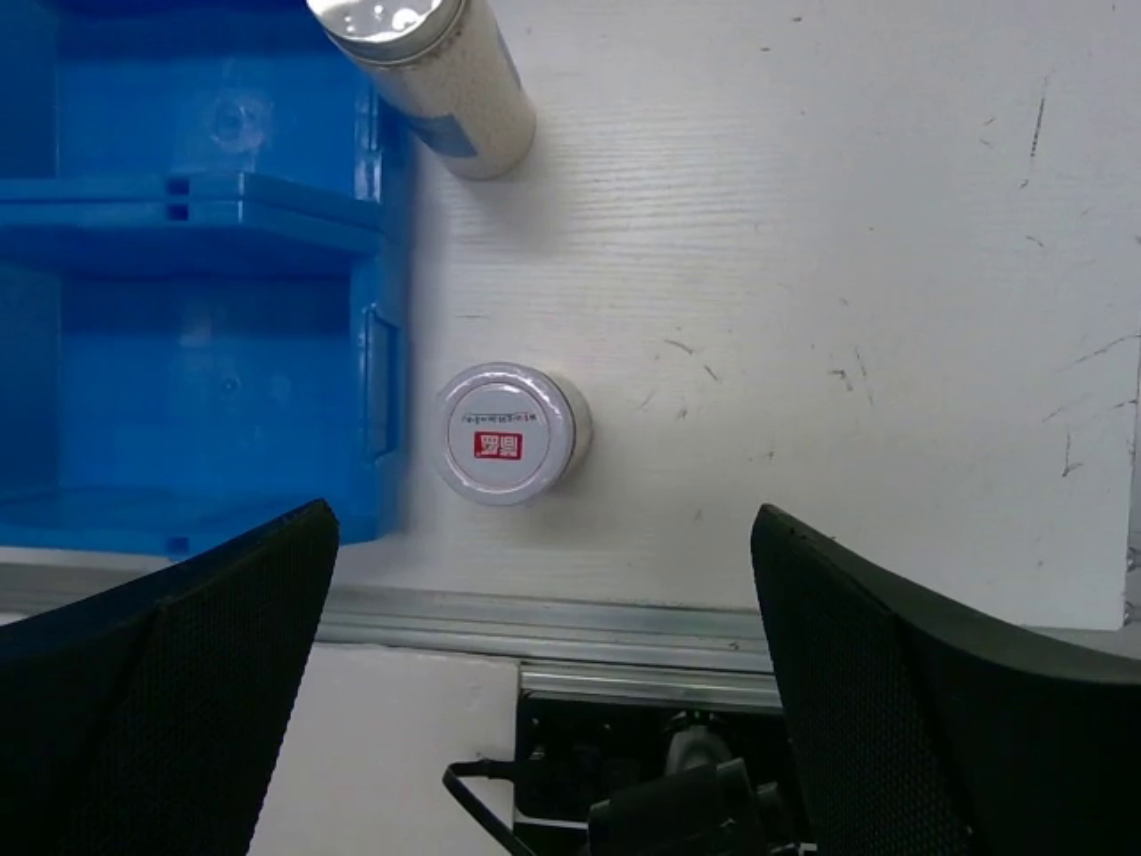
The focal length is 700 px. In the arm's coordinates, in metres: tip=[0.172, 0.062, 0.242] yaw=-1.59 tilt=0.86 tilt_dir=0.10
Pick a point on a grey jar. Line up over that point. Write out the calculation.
Grey jar: at (512, 434)
Spot straight below the gripper: (617, 454)
Error right in the image ≈ -0.037 m
Error up in the image ≈ 0.013 m
Image right, in the arm's axes = (cos(yaw), sin(yaw)) = (cos(-1.59), sin(-1.59)) = (-0.019, -1.000)
Image up, in the arm's axes = (-sin(yaw), cos(yaw)) = (1.000, -0.019)
Move = error right × image right + error up × image up = -0.037 × (-0.019, -1.000) + 0.013 × (1.000, -0.019) = (0.014, 0.037) m
New position = tip + move = (0.172, 0.062) + (0.014, 0.037) = (0.186, 0.099) m
Distance to move = √(0.014² + 0.037²) = 0.040 m
Lined up before the move (within 0.02 m)? 0.040 ≥ 0.02, so no
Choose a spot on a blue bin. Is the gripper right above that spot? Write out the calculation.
Blue bin: at (180, 268)
Spot straight below the gripper: (617, 454)
Error right in the image ≈ -0.237 m
Error up in the image ≈ 0.099 m
Image right, in the arm's axes = (cos(yaw), sin(yaw)) = (cos(-1.59), sin(-1.59)) = (-0.019, -1.000)
Image up, in the arm's axes = (-sin(yaw), cos(yaw)) = (1.000, -0.019)
Move = error right × image right + error up × image up = -0.237 × (-0.019, -1.000) + 0.099 × (1.000, -0.019) = (0.104, 0.235) m
New position = tip + move = (0.172, 0.062) + (0.104, 0.235) = (0.276, 0.297) m
Distance to move = √(0.104² + 0.235²) = 0.257 m
Lined up (within 0.02 m)? 0.257 ≥ 0.02, so no
